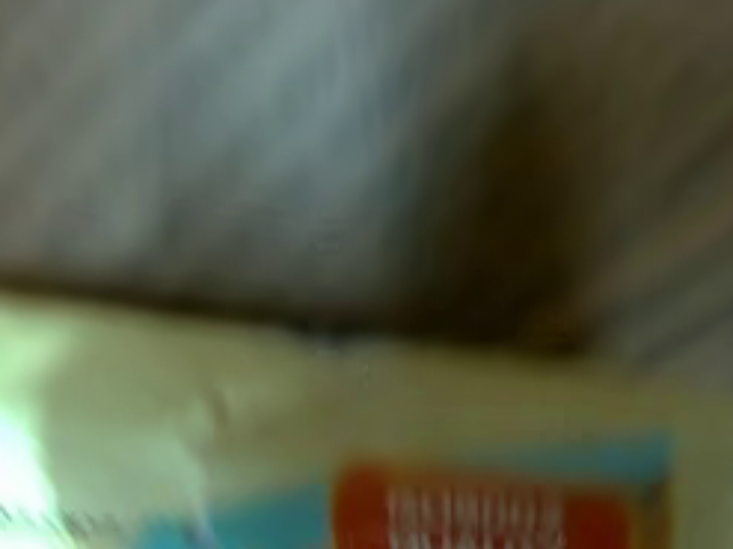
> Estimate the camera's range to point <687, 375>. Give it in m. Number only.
0.146
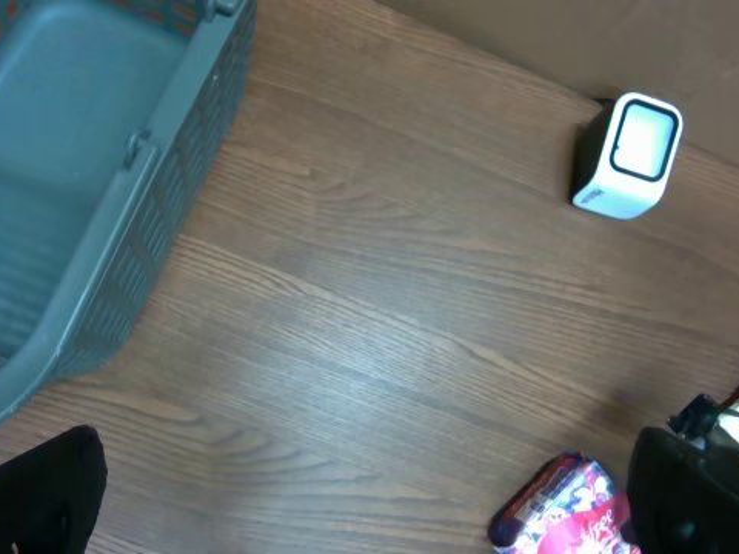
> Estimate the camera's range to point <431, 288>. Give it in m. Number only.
0.559
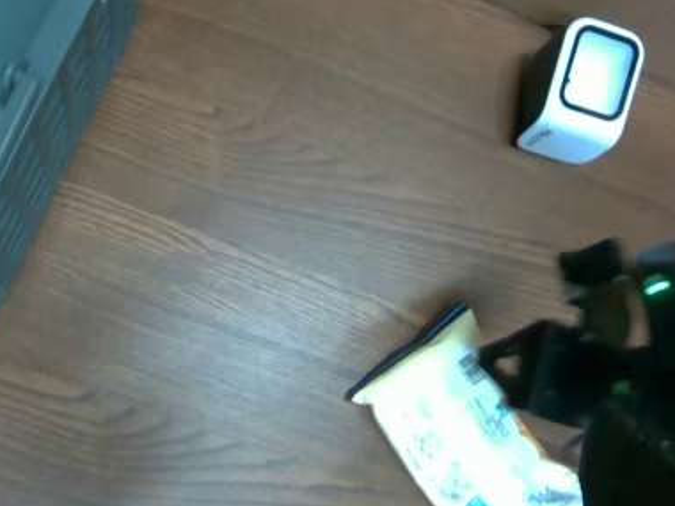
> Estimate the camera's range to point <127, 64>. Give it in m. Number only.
0.525
